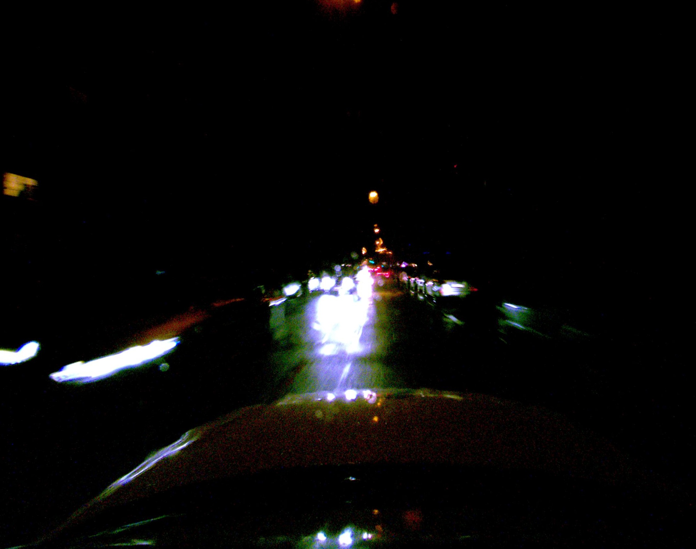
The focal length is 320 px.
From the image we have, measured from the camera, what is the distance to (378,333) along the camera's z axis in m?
7.82

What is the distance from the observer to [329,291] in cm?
2119

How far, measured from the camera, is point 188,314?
4.52 meters

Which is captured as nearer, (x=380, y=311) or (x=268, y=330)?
(x=268, y=330)

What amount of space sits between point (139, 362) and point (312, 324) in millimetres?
5654

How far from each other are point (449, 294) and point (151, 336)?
447 inches

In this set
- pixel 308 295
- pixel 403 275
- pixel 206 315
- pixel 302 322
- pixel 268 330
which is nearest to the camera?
pixel 206 315

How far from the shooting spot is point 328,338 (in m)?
7.37

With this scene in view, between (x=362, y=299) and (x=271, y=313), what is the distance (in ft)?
34.1

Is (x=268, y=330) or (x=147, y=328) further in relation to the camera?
(x=268, y=330)

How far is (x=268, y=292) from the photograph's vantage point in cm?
688

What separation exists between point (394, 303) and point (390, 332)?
664 cm

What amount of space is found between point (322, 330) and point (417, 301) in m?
7.89

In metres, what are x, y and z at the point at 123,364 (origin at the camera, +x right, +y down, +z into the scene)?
(-2.32, 0.93, 3.67)

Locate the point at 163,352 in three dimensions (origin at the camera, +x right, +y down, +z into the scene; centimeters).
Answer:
(-200, 85, 381)

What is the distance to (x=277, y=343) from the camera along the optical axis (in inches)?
273

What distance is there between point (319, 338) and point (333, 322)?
2003mm

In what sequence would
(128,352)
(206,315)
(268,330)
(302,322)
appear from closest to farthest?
(128,352), (206,315), (268,330), (302,322)

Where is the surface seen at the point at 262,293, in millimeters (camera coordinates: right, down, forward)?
(-1624, 371, 6450)

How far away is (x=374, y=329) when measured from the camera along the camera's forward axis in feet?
26.9

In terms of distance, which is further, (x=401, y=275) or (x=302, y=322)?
(x=401, y=275)

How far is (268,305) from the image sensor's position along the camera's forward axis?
6.61 meters

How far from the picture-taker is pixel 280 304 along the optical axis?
734 cm
